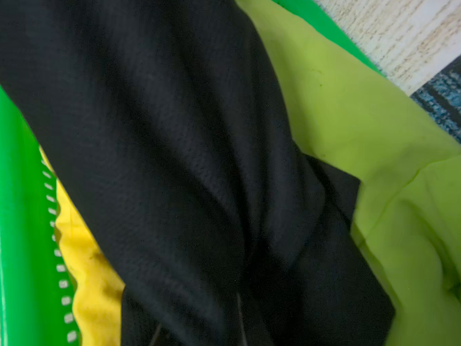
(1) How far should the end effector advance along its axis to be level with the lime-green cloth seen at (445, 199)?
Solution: The lime-green cloth seen at (445, 199): 49mm.
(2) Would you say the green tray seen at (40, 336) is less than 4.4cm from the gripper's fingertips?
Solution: nope
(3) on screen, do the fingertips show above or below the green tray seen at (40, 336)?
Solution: In the picture, the fingertips are above the green tray seen at (40, 336).
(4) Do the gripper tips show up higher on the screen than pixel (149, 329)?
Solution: Yep.
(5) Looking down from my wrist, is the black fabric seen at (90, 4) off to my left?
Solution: yep
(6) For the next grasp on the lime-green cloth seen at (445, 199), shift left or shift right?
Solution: Right.
